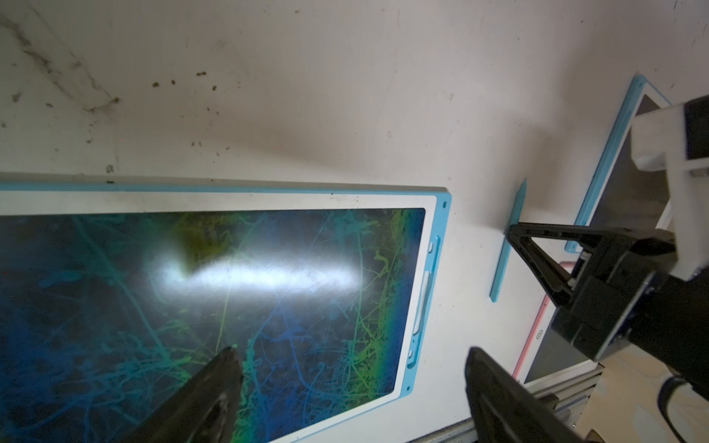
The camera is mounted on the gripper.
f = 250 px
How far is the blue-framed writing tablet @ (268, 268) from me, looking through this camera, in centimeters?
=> 14.6 cm.
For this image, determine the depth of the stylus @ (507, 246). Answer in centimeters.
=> 24.4 cm.
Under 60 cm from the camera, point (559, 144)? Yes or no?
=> Yes.
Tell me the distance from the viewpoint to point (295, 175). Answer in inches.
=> 5.5 in.
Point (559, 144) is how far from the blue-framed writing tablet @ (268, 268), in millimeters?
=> 279 mm.
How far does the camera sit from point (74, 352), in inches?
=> 4.6 in.
